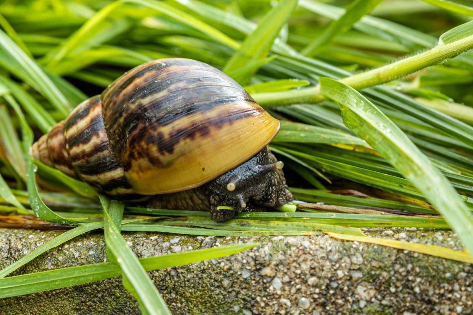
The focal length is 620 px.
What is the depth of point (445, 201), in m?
0.169
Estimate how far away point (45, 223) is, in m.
0.227
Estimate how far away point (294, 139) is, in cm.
23.0
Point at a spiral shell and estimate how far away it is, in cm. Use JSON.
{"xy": [158, 130], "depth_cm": 20.2}
